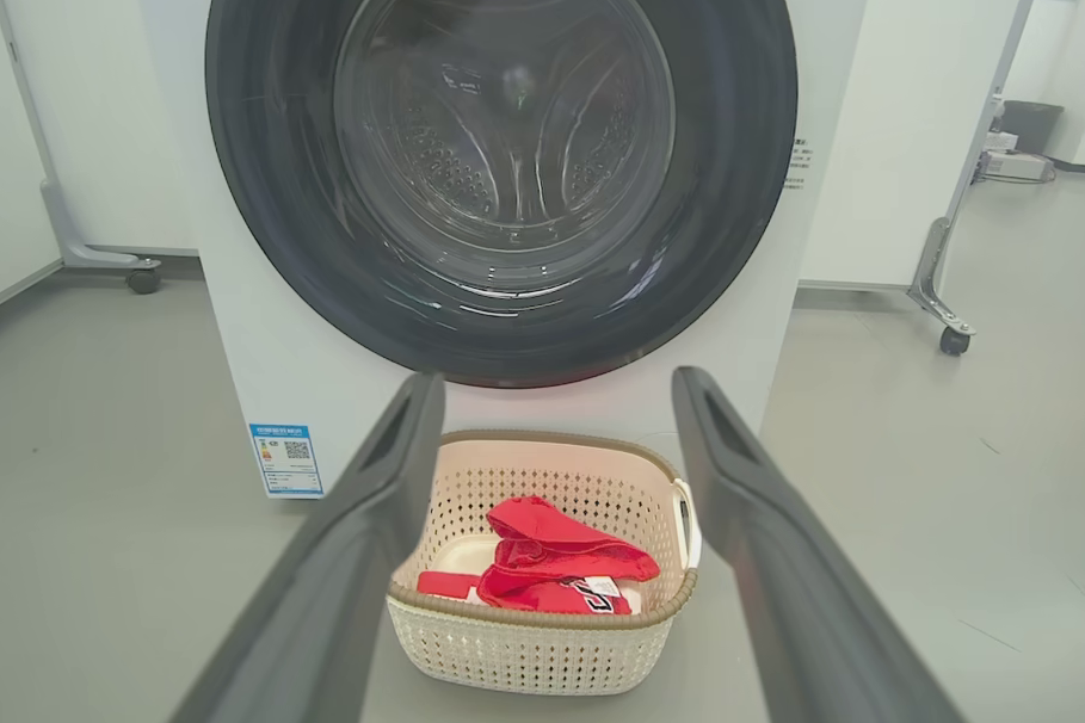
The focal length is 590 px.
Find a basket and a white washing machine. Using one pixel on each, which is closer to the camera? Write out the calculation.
Basket: at (491, 648), depth: about 46.5 cm
White washing machine: at (501, 60), depth: about 53.4 cm
Compare the depths: 46.5 < 53.4
Answer: basket
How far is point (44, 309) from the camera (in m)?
0.973
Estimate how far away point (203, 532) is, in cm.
62.7
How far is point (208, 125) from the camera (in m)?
0.540
